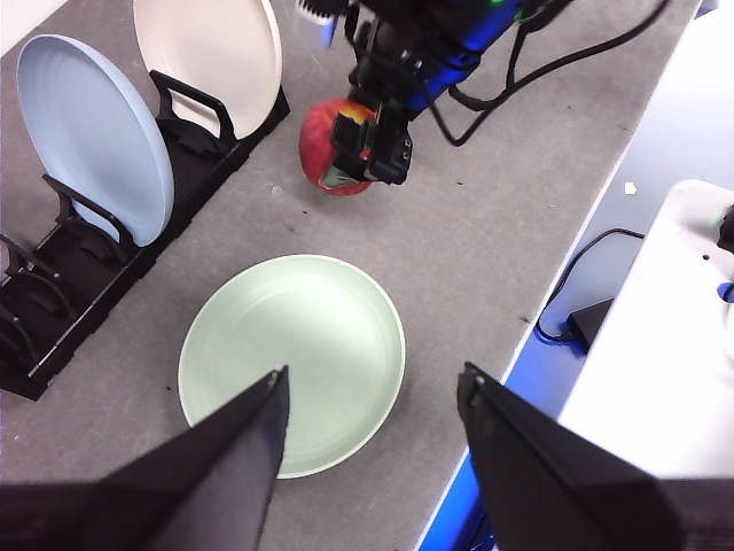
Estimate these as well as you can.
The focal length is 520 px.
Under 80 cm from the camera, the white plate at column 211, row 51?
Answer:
Yes.
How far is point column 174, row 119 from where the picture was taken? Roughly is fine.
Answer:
58 cm.
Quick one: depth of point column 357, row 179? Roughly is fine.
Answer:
45 cm.
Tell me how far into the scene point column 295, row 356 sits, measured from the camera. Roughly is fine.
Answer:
48 cm.
